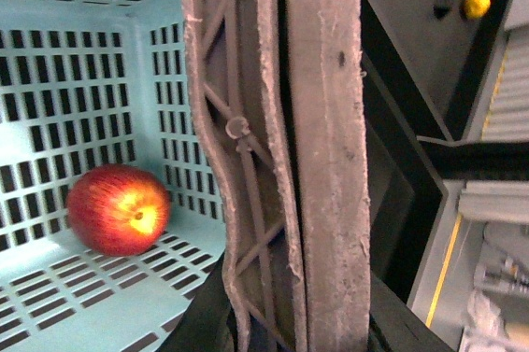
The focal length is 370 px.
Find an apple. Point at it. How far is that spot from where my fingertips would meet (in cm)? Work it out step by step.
Where the fingertips would meet: at (283, 245), depth: about 10.2 cm
Apple: at (118, 203), depth: about 28.4 cm
Forward = object depth - fingertip depth = 28.4 - 10.2 = 18.2 cm
Right of the fingertips: about -10.9 cm
Down from the fingertips: about 0.6 cm
Total distance = sqrt(forward^2 + right^2 + down^2) = sqrt(18.2^2 + (-10.9)^2 + 0.6^2) = 21.2 cm
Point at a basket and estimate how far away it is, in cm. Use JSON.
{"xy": [68, 74], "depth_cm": 29.9}
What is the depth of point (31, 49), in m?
0.28
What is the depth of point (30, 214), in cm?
30.2
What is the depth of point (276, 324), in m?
0.07
